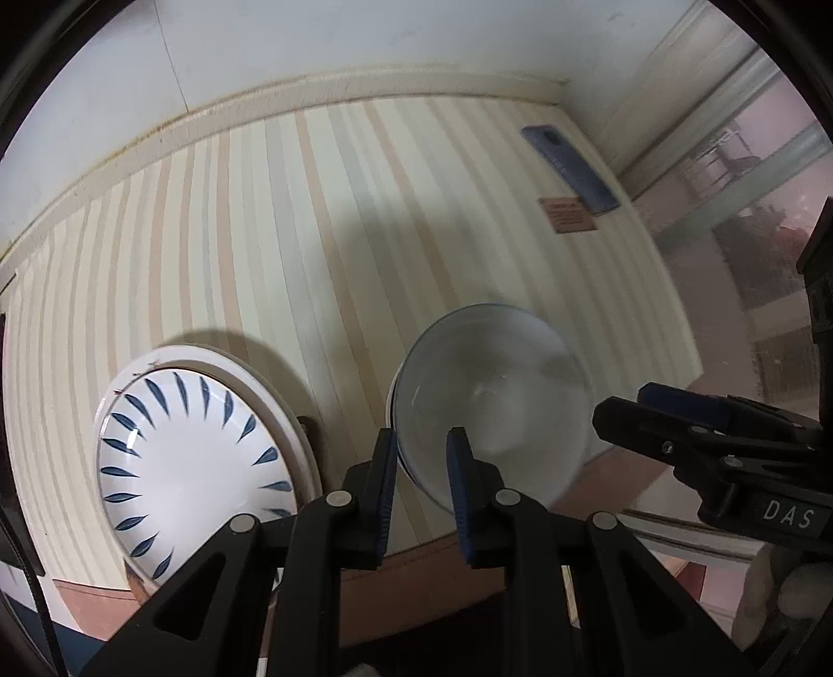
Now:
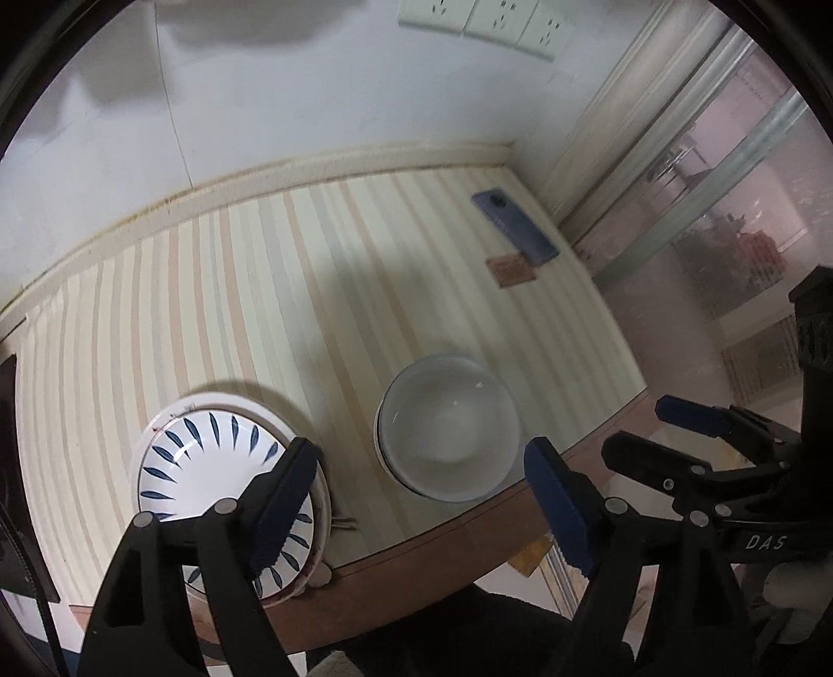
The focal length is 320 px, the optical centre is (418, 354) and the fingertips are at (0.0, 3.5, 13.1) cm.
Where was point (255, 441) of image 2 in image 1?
[230, 412]
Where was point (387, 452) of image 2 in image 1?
[400, 434]
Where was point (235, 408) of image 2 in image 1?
[207, 367]
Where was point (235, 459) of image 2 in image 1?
[206, 432]
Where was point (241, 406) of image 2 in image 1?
[215, 365]
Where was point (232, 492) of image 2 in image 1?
[202, 474]
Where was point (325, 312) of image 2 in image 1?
[335, 247]
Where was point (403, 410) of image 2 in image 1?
[429, 381]
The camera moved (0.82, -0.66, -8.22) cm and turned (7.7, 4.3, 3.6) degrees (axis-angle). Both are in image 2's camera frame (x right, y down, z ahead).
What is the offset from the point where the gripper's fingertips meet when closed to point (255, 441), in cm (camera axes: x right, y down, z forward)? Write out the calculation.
Same point in image 1: (230, 412)
Lens distortion: large, but it mostly cancels out here
Corrected for the turn = (230, 412) rotated by (-7.7, -4.3, -3.6) degrees = (194, 476)
Shift in x = 194 - 255 = -61 px
Pixels from centre = 194 - 418 = -224 px
Depth = (focal length * move right - pixels from centre * move ahead) / shift = (320 * 0.82 - (-224) * (-8.22)) / (-61) = (262.4 - 1841.28) / (-61) = -1578.88 / (-61) = 25.9 cm
Right of the camera ~ -14.9 cm
Down from the camera ~ 8.0 cm
From the fingertips = (right, down, depth) - fingertips = (-14.9, 8.0, 25.9) - (0.0, 3.5, 13.1) = (-14.9, 4.5, 12.8) cm
Would closing now pinch that exact spot? no
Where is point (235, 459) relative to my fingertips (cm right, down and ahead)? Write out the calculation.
Same point in image 1: (206, 432)
Lens distortion: large, but it mostly cancels out here
Corrected for the turn = (206, 432) rotated by (-7.7, -4.3, -3.6) degrees = (165, 501)
Shift in x = 165 - 235 = -70 px
Pixels from centre = 165 - 418 = -253 px
Depth = (focal length * move right - pixels from centre * move ahead) / shift = (320 * 0.82 - (-253) * (-8.22)) / (-70) = (262.4 - 2079.66) / (-70) = -1817.26 / (-70) = 26.0 cm
Right of the camera ~ -17.6 cm
Down from the camera ~ 10.1 cm
From the fingertips = (right, down, depth) - fingertips = (-17.6, 10.1, 26.0) - (0.0, 3.5, 13.1) = (-17.6, 6.6, 12.9) cm
Would closing now pinch that exact spot? no
